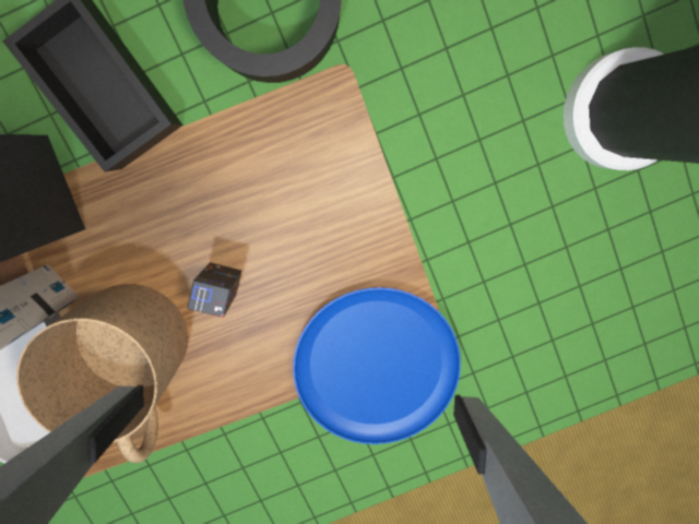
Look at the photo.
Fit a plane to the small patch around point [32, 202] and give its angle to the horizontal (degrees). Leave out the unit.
90
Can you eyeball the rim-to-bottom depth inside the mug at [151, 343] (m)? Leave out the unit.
0.084
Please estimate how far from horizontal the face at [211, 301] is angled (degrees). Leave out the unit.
0
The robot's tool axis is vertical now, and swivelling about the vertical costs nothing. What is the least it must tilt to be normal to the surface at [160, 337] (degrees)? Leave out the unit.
90
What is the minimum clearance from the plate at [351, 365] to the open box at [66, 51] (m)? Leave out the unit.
0.179
